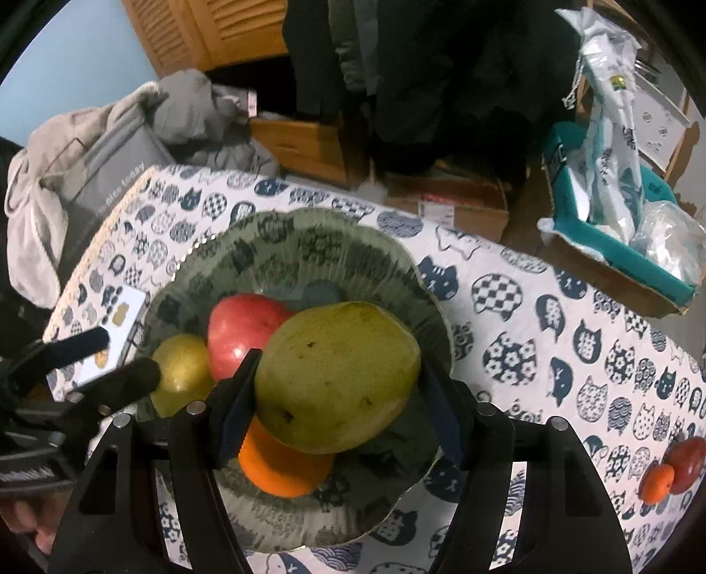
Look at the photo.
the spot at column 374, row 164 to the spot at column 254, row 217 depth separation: 474 mm.
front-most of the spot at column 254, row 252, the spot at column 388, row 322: The spot at column 388, row 322.
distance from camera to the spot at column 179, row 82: 458 mm.
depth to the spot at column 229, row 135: 655 mm.
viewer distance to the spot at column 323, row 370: 85 mm.
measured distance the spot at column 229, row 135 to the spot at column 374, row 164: 433 mm.
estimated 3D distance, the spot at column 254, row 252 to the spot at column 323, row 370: 191 mm.
